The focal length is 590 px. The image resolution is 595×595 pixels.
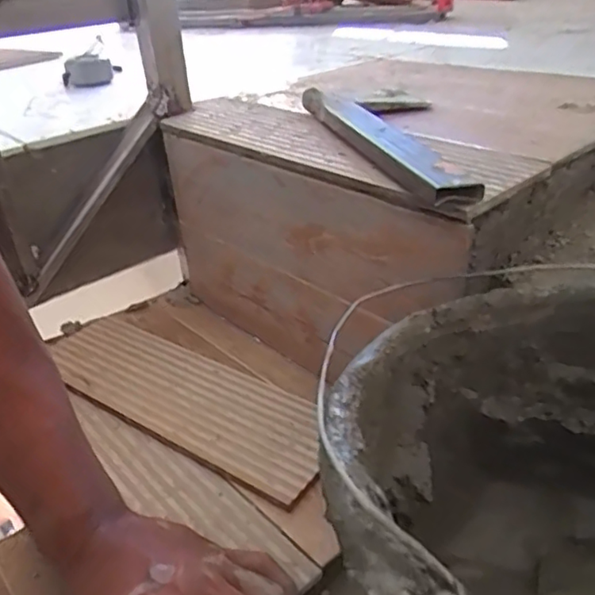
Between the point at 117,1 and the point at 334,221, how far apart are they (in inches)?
13.21

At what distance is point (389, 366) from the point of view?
1.037 feet

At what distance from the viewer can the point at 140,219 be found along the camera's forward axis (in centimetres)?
67.8

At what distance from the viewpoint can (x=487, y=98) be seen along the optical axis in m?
0.601

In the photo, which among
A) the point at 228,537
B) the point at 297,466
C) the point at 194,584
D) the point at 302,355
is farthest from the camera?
the point at 302,355

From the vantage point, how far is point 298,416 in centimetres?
49.5

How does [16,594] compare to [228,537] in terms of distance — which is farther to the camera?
[16,594]

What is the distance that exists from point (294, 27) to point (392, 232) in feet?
3.245

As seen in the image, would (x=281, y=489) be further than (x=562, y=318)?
Yes

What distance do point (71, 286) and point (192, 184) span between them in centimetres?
18.6

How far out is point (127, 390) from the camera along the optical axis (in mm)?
544

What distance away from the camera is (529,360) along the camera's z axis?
0.348 meters

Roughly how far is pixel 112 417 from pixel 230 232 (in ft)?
0.663

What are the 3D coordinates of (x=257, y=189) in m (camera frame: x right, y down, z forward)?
(-0.034, -0.093, 0.509)

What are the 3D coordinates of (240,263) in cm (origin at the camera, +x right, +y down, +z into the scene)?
(-5.6, -3.3, 58.5)

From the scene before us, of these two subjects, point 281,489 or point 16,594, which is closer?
point 281,489

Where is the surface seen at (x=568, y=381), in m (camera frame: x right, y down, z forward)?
(0.160, 0.050, 0.351)

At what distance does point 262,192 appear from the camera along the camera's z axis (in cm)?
50.6

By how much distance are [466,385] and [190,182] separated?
0.360 metres

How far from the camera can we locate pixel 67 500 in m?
0.341

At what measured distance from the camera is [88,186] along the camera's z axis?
604mm

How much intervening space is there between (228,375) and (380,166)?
0.246 meters

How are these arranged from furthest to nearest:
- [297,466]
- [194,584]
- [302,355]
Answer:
1. [302,355]
2. [297,466]
3. [194,584]
